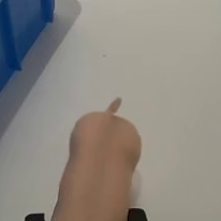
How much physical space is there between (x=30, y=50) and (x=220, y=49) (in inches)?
4.65

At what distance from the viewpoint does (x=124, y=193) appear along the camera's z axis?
0.550 ft

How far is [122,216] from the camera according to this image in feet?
0.55

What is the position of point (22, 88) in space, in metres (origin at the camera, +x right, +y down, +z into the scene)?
(-0.051, -0.013, 0.240)

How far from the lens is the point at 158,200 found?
0.20 m

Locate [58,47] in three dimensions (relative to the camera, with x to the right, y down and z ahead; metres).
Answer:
(-0.033, -0.039, 0.262)

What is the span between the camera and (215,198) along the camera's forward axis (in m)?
0.21

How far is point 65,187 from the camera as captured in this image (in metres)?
0.16

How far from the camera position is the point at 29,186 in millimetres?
202

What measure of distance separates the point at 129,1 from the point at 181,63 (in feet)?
0.21

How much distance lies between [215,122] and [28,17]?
120 mm

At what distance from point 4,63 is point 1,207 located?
0.08m

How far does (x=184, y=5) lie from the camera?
0.968 ft

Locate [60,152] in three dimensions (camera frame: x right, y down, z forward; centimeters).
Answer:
(-2.6, 2.2, 21.6)

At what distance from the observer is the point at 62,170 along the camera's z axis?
0.21 metres

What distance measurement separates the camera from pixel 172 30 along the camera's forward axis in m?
0.28

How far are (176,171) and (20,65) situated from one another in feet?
0.35

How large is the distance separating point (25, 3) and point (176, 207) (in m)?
0.13
